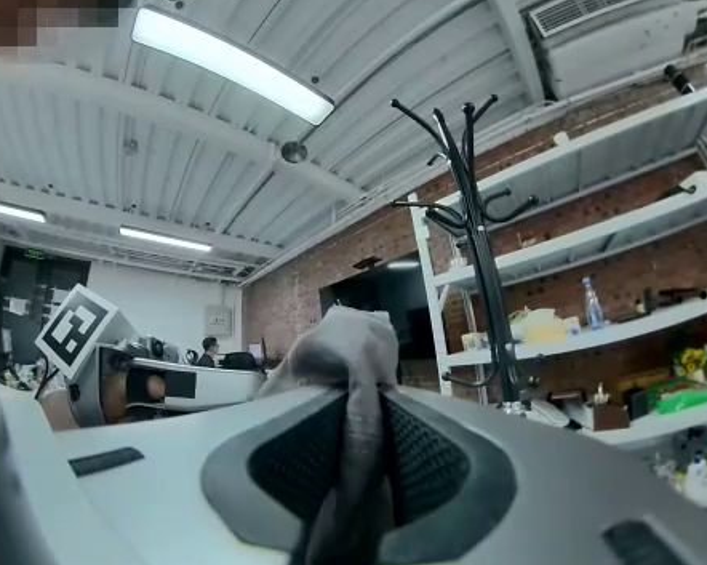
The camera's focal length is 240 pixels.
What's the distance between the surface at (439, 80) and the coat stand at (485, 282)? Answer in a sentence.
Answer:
The distance separating the surface at (439, 80) and the coat stand at (485, 282) is roughly 185 cm.
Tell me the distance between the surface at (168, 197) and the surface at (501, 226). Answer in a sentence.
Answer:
The surface at (168, 197) and the surface at (501, 226) sit about 345 cm from each other.
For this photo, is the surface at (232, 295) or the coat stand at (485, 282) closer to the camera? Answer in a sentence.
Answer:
In the depth comparison of the surface at (232, 295) and the coat stand at (485, 282), the closer one is the coat stand at (485, 282).
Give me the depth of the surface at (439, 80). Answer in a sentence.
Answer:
The surface at (439, 80) lies at roughly 142 cm from the camera.
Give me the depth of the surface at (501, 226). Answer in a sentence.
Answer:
From the viewpoint of this photo, the surface at (501, 226) is 157 cm away.
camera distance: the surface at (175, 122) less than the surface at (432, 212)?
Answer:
no
